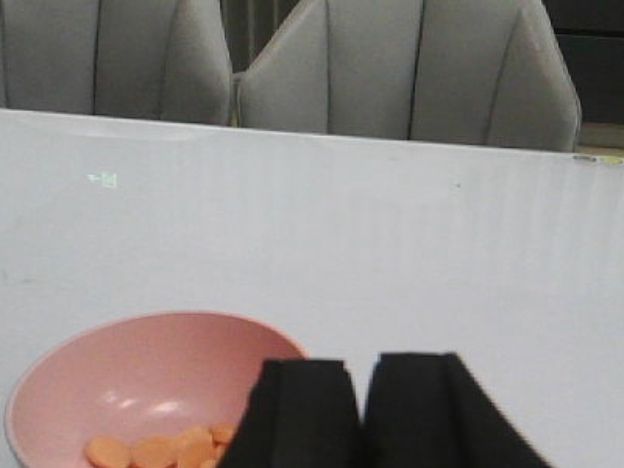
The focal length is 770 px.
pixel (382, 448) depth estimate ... 3.7 inches
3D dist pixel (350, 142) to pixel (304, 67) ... 11.1 inches
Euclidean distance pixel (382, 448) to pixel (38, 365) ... 12.1 inches
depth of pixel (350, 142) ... 34.1 inches
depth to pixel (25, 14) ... 46.3 inches
